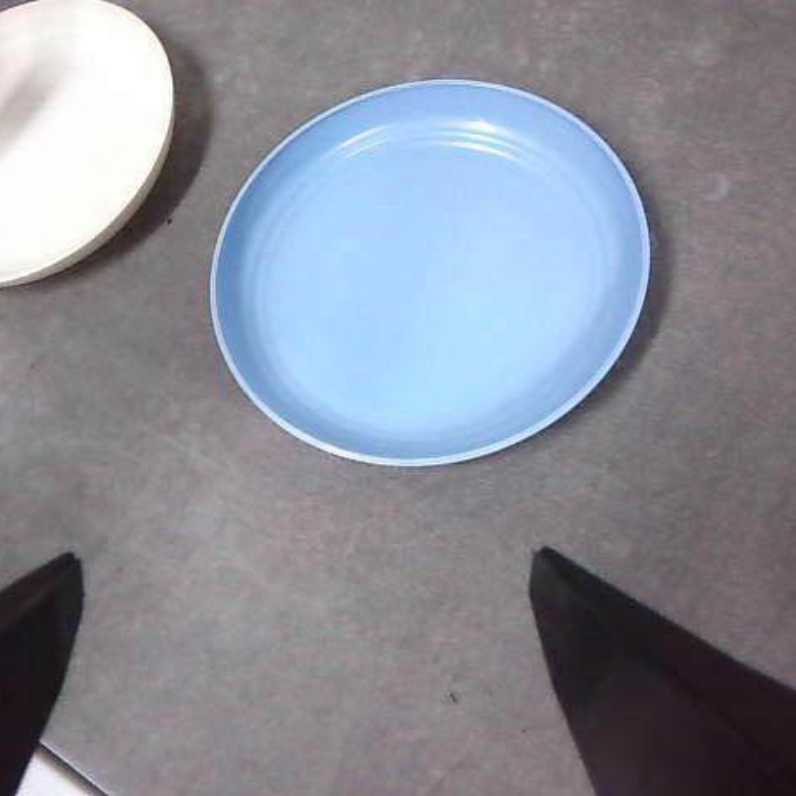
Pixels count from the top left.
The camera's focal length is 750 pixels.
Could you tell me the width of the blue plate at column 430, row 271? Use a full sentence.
For the blue plate at column 430, row 271, the width is 20 cm.
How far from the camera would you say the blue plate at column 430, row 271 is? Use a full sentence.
Measured from the camera, the blue plate at column 430, row 271 is 36 cm away.
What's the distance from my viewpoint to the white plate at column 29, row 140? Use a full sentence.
Looking through the camera, the white plate at column 29, row 140 is about 45 cm away.
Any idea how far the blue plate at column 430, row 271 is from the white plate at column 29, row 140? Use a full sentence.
A string stretched from the blue plate at column 430, row 271 to the white plate at column 29, row 140 would measure 26 cm.
